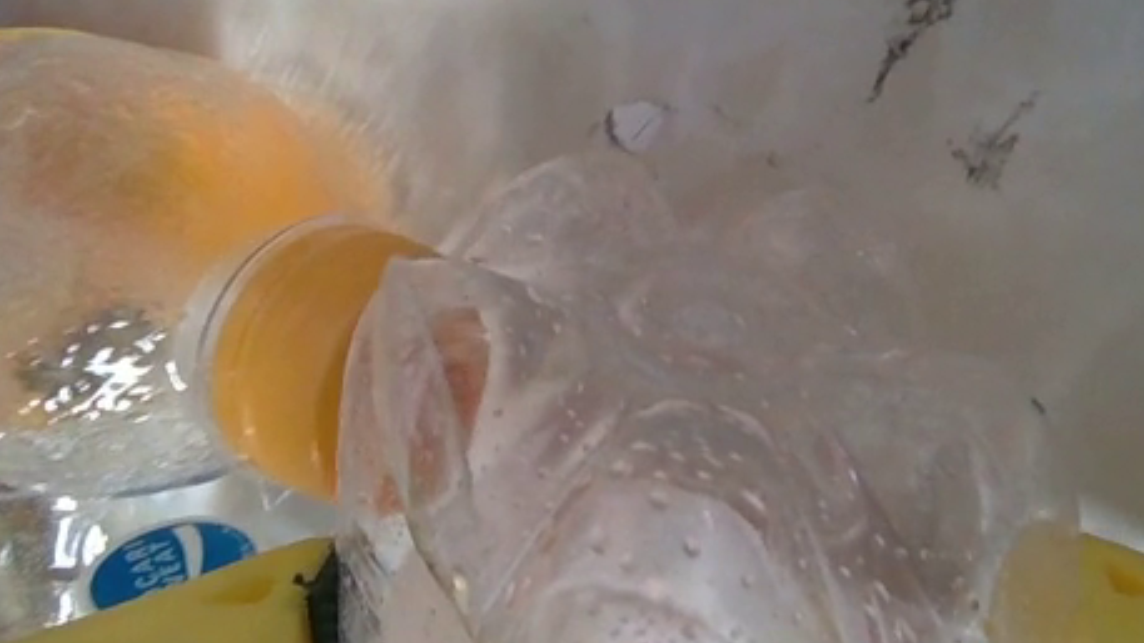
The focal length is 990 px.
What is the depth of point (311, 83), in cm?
15.7
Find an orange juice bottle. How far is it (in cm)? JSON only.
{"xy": [113, 311], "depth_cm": 11.4}
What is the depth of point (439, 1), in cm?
13.5
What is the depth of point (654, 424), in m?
0.07
